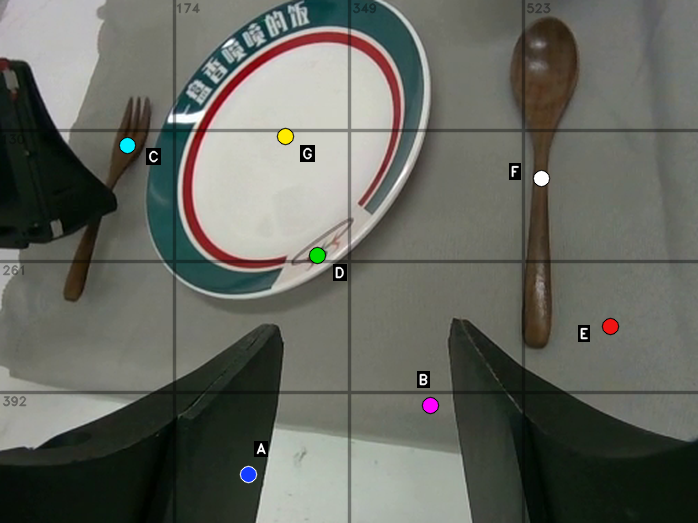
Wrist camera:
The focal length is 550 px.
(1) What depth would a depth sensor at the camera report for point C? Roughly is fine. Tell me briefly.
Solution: About 42 centimeters from the camera.
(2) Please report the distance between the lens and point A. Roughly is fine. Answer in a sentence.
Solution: It's roughly 11 centimeters from the lens.
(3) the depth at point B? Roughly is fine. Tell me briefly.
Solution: Around 24 centimeters.
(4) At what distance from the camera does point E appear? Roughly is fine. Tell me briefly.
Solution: About 21 centimeters.
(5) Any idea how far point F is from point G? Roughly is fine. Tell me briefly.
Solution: Roughly 17 centimeters in a straight line.
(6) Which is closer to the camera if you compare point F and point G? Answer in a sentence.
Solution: I'd say point F.
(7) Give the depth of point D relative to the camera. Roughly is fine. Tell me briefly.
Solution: 28 centimeters or so.
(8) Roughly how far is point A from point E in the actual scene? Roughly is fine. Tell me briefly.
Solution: Just about 16 centimeters.
